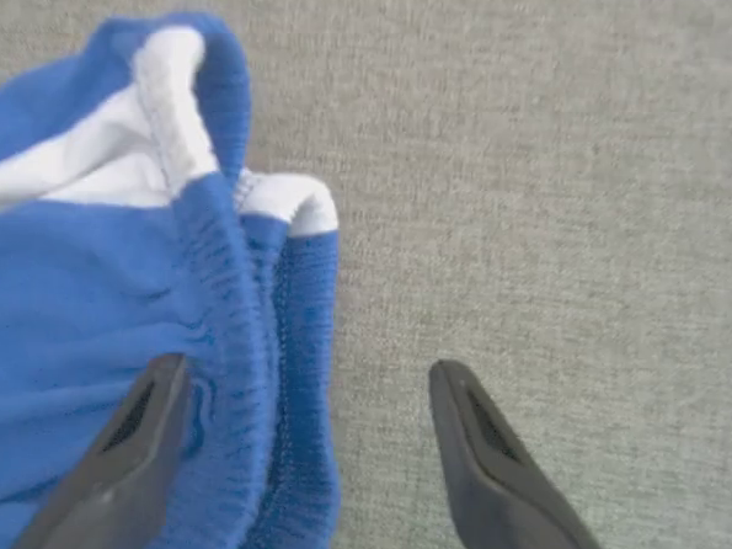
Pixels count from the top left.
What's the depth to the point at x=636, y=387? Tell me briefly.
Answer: Roughly 13.3 centimetres.
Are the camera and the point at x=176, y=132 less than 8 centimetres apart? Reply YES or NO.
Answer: NO.
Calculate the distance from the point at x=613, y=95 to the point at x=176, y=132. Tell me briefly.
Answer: Straight line: 9.9 centimetres.
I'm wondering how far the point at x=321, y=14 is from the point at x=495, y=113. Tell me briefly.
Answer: Just about 5.0 centimetres.
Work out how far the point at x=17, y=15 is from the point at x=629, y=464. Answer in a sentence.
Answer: My estimate is 18.6 centimetres.
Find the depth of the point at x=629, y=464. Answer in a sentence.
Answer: I'd say 13.0 centimetres.
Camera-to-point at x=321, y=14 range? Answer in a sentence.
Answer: The depth is 15.5 centimetres.
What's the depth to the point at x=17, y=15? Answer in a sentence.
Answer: It's roughly 15.7 centimetres from the lens.
